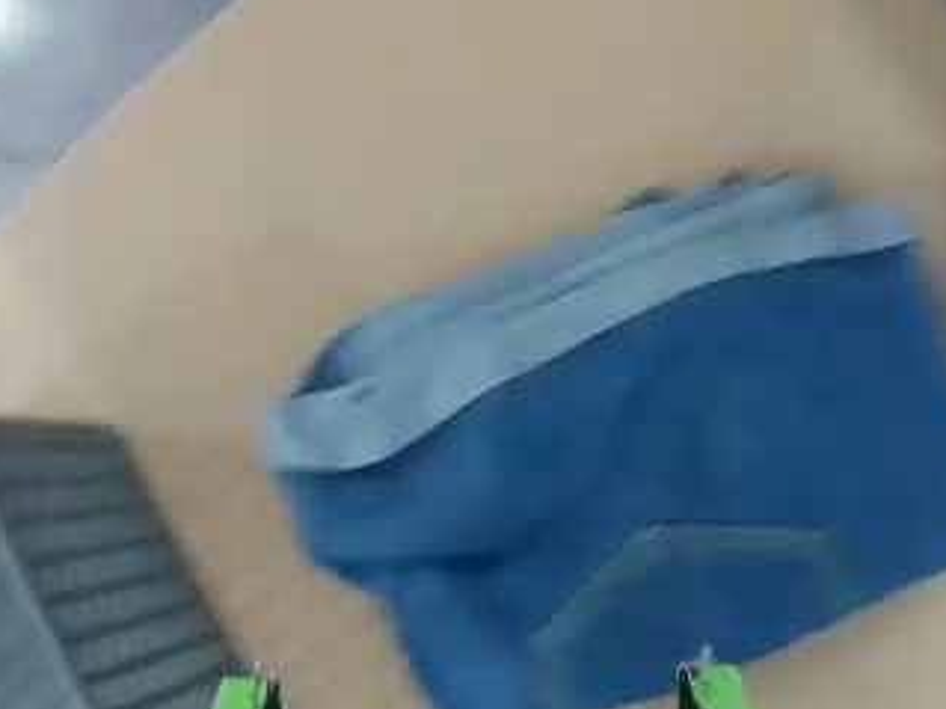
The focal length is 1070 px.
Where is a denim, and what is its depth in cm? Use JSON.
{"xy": [653, 455], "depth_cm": 40.5}
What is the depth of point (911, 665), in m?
0.400
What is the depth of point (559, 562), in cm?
41.1
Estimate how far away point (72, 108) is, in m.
1.602
